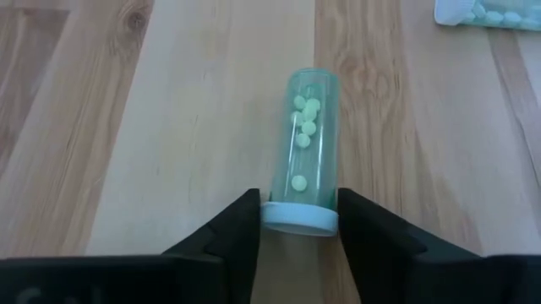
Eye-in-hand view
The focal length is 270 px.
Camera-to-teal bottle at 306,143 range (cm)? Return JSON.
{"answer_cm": 10.7}
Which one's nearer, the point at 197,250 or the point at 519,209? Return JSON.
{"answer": "point at 197,250"}
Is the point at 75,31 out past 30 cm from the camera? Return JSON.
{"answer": false}
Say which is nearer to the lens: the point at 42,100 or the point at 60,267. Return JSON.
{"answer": "point at 60,267"}
